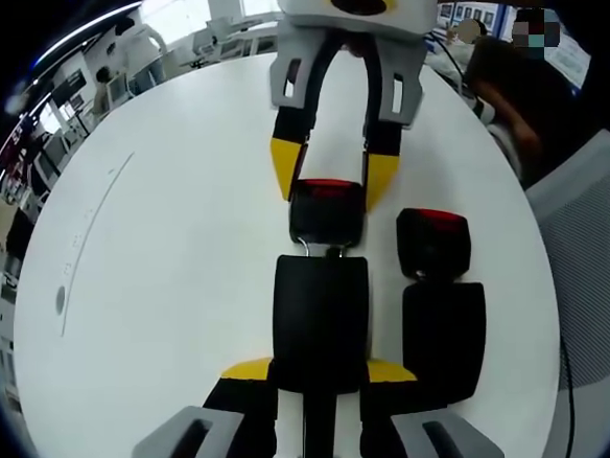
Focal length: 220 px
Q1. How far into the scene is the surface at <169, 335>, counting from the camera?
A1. approx. 13.0cm

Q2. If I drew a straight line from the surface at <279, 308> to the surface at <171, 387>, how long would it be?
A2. approx. 11.4cm

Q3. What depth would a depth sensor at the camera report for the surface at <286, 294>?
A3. approx. 10.8cm

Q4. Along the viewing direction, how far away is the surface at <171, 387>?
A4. approx. 10.9cm

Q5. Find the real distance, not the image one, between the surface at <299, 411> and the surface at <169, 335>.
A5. approx. 10.8cm

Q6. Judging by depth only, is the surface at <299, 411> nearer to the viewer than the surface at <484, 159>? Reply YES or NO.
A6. YES

